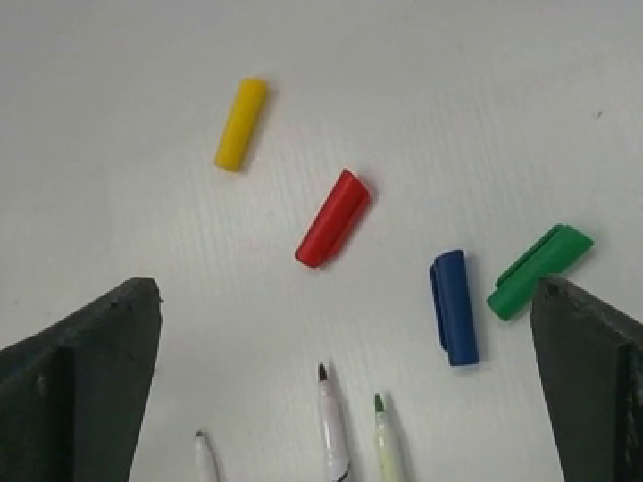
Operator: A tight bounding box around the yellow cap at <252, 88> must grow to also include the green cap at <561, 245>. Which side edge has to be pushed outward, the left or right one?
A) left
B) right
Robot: B
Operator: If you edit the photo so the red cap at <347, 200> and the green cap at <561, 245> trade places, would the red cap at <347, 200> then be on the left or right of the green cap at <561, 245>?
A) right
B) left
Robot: A
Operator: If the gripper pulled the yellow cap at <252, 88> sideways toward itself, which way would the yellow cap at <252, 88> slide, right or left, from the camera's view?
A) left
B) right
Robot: B
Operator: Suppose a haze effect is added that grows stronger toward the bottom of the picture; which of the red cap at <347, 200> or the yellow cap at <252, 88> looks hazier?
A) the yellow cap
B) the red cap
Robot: B
